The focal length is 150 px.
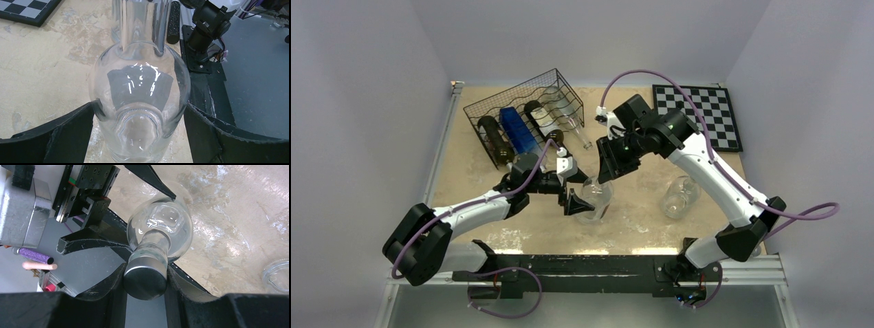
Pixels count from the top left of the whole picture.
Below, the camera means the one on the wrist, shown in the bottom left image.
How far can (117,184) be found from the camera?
0.40 metres

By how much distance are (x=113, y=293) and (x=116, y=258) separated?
0.44 meters

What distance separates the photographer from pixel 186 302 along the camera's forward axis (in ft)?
0.21

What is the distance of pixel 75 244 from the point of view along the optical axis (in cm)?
17.5

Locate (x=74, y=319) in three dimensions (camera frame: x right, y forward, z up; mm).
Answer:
(-21, 42, -20)

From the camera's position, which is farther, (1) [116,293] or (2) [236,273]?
(2) [236,273]

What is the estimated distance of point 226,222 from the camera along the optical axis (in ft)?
1.07

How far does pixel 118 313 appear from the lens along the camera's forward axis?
0.09m

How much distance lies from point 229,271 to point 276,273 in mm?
91

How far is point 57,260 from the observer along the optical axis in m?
0.67

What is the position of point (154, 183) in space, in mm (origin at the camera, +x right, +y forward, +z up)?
(8, 178, 79)

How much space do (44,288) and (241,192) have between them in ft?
3.17

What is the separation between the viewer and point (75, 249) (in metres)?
0.18

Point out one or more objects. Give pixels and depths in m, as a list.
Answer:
- cap [144, 281]: 0.111 m

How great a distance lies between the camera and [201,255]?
38.5cm

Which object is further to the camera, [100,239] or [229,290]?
[229,290]

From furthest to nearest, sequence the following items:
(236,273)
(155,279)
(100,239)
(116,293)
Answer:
(236,273) → (100,239) → (155,279) → (116,293)

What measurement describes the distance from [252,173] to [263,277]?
230 millimetres
